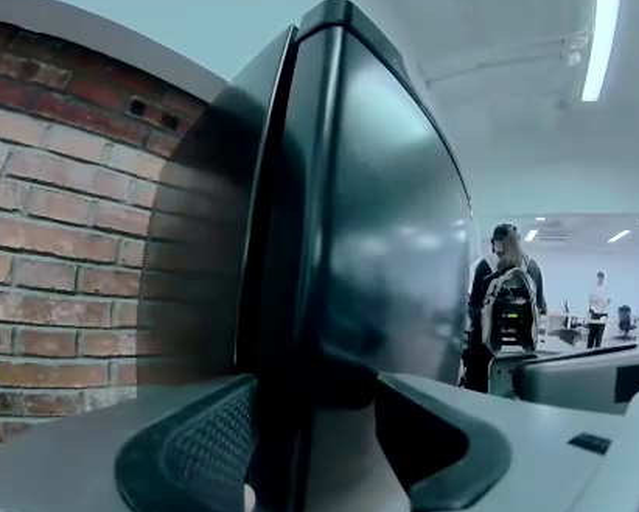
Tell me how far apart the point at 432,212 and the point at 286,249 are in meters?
0.116

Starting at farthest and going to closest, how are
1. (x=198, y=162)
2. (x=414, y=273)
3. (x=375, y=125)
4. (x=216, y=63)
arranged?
(x=216, y=63)
(x=198, y=162)
(x=414, y=273)
(x=375, y=125)

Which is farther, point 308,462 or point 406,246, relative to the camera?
point 406,246

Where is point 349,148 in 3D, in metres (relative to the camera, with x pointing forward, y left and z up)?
(0.108, -0.014, 0.052)

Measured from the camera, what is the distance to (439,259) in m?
0.173

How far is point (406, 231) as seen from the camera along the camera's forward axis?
0.137 meters

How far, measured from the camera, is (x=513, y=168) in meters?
2.418

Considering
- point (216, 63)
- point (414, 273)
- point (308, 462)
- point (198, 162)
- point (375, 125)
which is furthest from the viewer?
point (216, 63)

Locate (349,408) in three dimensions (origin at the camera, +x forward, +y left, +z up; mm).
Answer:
(105, -15, -77)

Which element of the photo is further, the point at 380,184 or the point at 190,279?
the point at 190,279

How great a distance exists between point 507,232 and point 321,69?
143.6 cm

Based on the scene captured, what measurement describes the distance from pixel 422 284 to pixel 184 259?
168 millimetres

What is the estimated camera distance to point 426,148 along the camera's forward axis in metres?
0.153

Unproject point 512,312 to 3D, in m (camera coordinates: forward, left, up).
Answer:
(1.148, -1.140, -0.327)

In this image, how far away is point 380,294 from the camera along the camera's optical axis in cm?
12.1

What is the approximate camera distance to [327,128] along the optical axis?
0.102 metres

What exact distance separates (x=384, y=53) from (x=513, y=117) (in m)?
3.183

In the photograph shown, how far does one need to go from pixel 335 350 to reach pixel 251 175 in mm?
97

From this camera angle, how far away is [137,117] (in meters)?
0.364

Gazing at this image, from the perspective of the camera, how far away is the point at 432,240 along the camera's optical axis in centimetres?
16.1

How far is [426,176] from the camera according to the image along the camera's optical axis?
0.153 metres

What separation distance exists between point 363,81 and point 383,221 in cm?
8.0

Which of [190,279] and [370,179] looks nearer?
[370,179]
